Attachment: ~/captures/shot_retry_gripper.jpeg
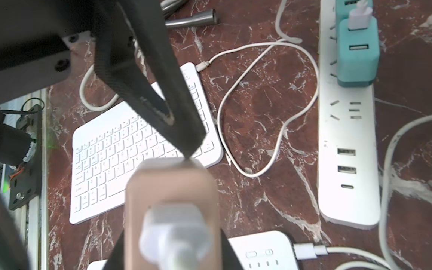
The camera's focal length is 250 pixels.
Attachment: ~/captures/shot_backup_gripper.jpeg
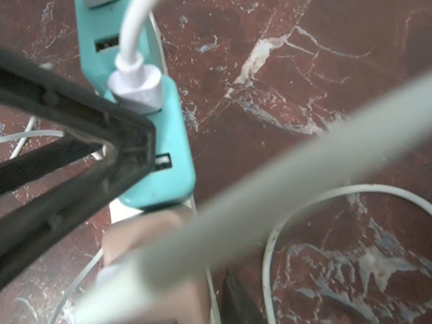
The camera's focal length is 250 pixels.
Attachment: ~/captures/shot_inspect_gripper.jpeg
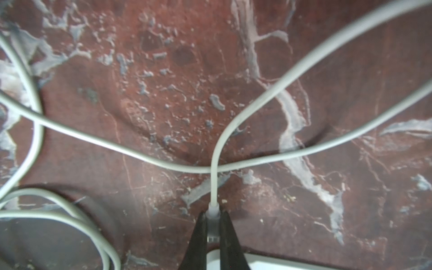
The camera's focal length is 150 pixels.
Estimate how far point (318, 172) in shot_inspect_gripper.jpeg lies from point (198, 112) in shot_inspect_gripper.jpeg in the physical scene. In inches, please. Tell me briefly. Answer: Close to 3.1 inches.
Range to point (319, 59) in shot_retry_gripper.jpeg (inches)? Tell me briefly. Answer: About 10.9 inches from the camera.
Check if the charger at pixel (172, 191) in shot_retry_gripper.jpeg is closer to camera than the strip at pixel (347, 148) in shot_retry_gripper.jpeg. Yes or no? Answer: yes
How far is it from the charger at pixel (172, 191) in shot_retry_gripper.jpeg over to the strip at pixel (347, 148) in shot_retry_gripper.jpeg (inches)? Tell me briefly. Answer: About 8.2 inches, straight-line.
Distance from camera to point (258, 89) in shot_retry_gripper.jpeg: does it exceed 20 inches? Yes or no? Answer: no
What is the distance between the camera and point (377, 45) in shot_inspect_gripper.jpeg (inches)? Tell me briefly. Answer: I'd estimate 3.0 inches.
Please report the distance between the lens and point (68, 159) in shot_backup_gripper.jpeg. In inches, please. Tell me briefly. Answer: Somewhere near 3.7 inches.
